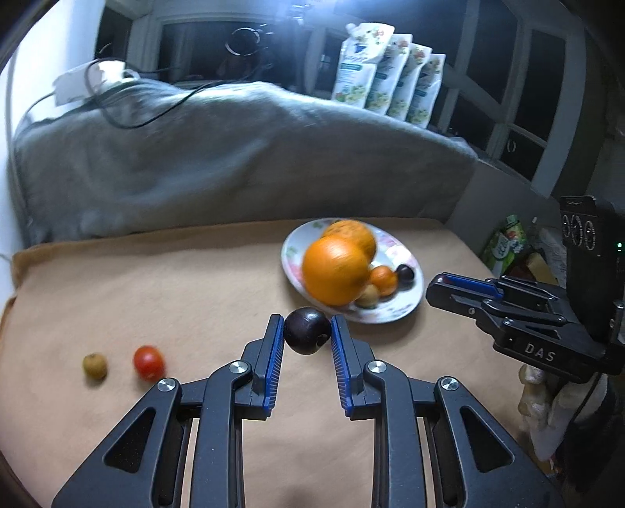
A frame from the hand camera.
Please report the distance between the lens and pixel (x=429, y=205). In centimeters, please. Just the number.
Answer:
43.7
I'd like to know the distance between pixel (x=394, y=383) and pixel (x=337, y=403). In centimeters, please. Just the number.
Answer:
14.2
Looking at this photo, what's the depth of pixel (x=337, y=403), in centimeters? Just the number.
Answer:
18.2
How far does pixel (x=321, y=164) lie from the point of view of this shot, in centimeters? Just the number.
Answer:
29.9
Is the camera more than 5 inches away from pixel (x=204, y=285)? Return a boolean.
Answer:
True
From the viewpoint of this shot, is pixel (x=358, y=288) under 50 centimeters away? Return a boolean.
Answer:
True
